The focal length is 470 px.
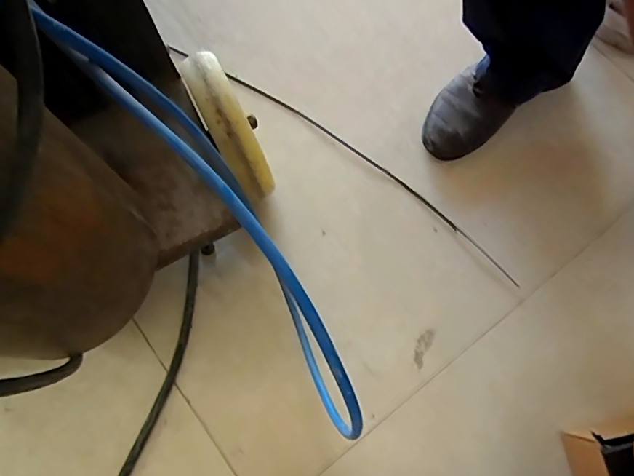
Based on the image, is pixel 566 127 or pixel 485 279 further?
pixel 566 127

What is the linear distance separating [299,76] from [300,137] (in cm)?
12.8

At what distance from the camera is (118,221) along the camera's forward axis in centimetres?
44.2

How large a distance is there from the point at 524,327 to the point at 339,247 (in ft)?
0.897

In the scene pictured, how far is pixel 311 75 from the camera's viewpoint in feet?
2.521

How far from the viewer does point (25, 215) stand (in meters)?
0.295

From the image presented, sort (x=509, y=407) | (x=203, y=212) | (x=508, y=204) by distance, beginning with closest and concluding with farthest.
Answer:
(x=203, y=212) → (x=509, y=407) → (x=508, y=204)

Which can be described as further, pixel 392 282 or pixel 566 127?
pixel 566 127

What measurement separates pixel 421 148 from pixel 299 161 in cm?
18.3

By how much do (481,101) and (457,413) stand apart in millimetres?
429

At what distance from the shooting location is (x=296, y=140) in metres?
0.702

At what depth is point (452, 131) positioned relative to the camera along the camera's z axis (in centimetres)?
67.1

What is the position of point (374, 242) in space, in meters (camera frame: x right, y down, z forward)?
(0.081, 0.007, 0.671)

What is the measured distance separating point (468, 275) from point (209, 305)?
0.358 meters

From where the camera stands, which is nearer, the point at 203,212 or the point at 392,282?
the point at 203,212

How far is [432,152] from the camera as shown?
0.675 m

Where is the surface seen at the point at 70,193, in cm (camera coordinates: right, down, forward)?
(-18.1, -3.2, 34.7)

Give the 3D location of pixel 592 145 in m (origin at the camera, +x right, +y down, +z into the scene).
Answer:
(0.424, -0.143, 0.727)

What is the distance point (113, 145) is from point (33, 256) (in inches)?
11.42

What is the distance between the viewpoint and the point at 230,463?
1.950ft

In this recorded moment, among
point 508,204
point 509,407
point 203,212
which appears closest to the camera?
point 203,212

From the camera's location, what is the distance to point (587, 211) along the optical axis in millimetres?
693

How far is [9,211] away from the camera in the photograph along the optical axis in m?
0.272
